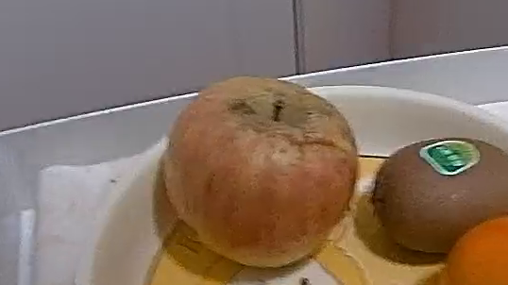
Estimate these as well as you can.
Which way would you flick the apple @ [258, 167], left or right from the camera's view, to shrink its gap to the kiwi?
Right
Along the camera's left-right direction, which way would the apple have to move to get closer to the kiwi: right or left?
Right
